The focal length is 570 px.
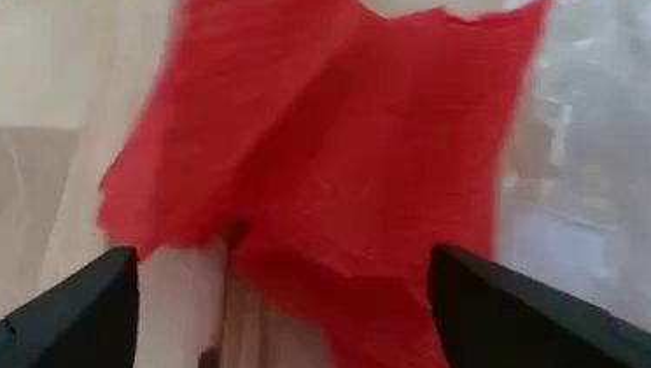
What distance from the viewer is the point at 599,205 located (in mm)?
155

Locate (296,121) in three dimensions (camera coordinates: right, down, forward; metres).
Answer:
(-0.008, -0.016, 0.144)

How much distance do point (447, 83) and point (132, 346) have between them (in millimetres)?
102

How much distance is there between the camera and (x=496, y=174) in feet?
0.483

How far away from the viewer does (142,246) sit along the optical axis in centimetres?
13.0

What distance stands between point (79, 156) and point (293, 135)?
2.40 inches

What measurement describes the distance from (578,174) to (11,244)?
15.0cm

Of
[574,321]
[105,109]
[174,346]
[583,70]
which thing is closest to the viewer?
[574,321]

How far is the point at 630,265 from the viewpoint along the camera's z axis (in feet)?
0.478

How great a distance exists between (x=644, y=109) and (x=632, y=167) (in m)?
0.024

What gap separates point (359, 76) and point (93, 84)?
3.20 inches

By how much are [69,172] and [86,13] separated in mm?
69

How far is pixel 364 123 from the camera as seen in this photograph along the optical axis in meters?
0.147

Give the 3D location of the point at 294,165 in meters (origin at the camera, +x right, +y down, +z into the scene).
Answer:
(-0.008, -0.005, 0.141)

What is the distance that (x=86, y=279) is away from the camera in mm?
81

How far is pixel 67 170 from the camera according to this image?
147 mm

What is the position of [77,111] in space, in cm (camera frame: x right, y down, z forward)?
(-7.4, -2.2, 15.8)

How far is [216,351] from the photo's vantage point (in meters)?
0.131

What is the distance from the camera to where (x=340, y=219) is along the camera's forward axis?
0.137 meters

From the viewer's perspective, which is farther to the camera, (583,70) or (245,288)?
(583,70)

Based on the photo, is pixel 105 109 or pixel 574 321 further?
pixel 105 109

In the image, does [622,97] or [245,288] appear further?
[622,97]

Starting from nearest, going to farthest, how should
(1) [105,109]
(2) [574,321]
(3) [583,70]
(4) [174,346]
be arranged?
(2) [574,321]
(4) [174,346]
(1) [105,109]
(3) [583,70]
